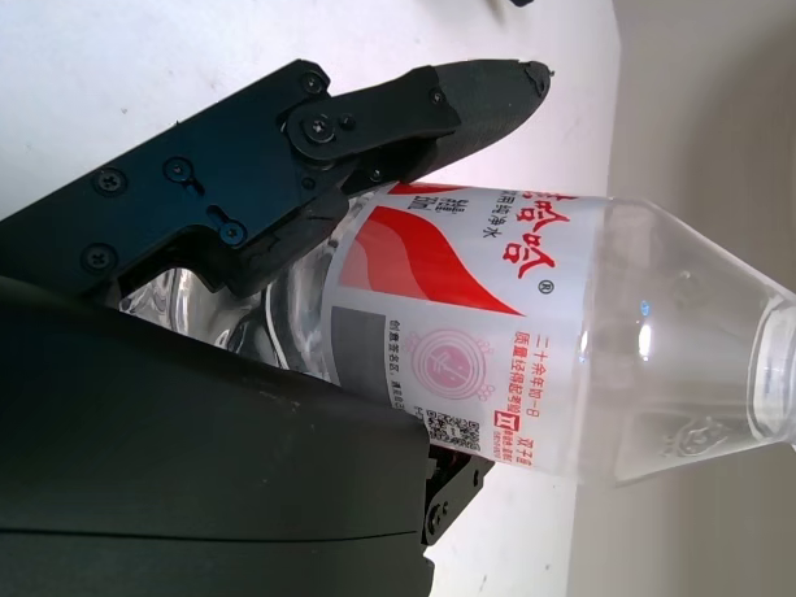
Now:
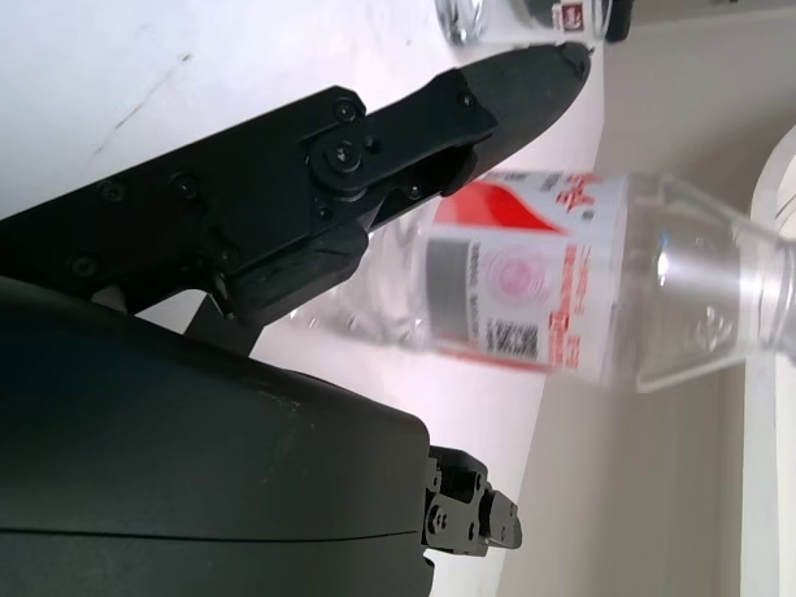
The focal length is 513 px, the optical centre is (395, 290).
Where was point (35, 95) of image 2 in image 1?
out of view
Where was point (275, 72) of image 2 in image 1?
[130, 33]
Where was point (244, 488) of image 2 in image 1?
on the gripper
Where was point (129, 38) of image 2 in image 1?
out of view
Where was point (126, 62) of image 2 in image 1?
out of view
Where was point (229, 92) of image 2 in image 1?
[64, 61]
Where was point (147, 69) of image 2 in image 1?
out of view
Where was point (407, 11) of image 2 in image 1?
out of view
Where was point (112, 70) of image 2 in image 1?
out of view
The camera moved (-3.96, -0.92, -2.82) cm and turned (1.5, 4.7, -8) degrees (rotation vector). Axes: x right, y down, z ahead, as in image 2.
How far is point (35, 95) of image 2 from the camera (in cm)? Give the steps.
Same point in image 1: out of view, so can't triangulate
Depth by eye ≈ 11.3 cm
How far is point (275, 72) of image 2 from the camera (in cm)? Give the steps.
Same point in image 1: (130, 33)
Lens distortion: small
Without the rotation = (130, 33) rotated by (-1.5, -4.7, 8) degrees = (118, 1)
Shift in x = 118 − 275 = -157 px
Pixels from centre = 118 − 395 = -277 px
Depth = (focal length × move right − pixels from centre × move ahead) / shift = (513 × (-3.96) − (-277) × (-2.82)) / (-157) = (-2031.48 − 781.14) / (-157) = -2812.62 / (-157) = 17.9 cm
